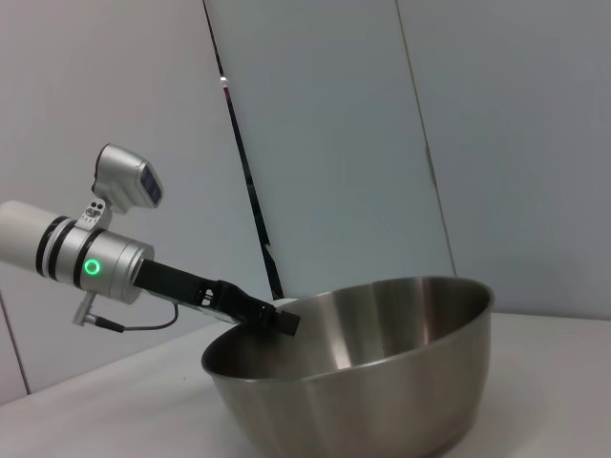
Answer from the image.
**Can you tell how far the bowl @ (363, 390) is from the camera (centimeters)?**
Seen from the camera, the bowl @ (363, 390) lies at a depth of 34.6 cm.

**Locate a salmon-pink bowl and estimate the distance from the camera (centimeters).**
I can't see the salmon-pink bowl here.

**Looking at this photo, would you say the surface at (248, 75) is nearer to the camera than the surface at (362, 185)? Return a boolean.**
false

